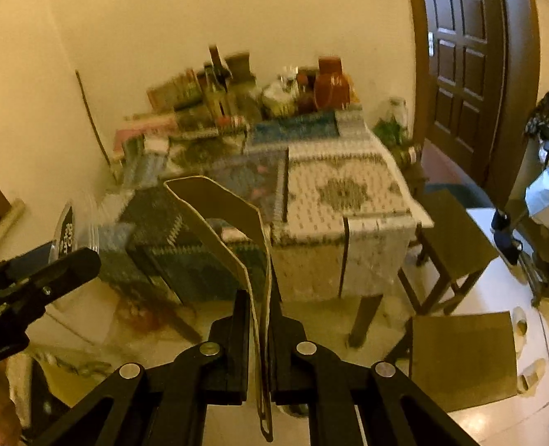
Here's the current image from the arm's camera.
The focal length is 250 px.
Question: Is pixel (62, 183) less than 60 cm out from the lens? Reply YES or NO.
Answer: NO.

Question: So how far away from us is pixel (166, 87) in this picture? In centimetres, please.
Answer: Approx. 87.2 cm.

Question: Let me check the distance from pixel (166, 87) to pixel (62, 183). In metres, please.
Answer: Approx. 0.616 m.

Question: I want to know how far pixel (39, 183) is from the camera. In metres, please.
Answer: Approx. 0.676 m.

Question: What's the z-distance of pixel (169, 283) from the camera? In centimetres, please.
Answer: Approx. 52.5 cm.

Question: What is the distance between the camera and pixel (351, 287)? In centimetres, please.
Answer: Approx. 50.1 cm.

